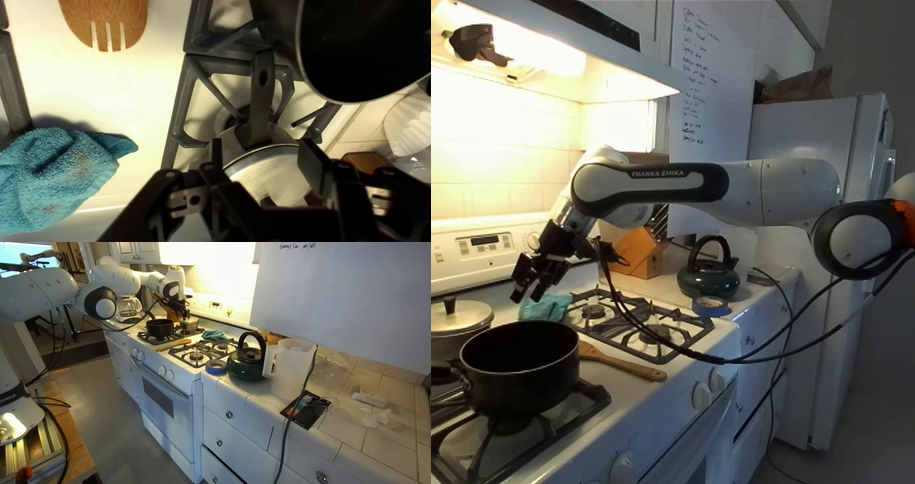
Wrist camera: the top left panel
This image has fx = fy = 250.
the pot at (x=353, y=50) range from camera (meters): 0.253
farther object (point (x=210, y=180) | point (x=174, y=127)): point (x=174, y=127)
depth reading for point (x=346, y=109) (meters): 0.400
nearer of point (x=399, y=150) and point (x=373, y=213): point (x=373, y=213)
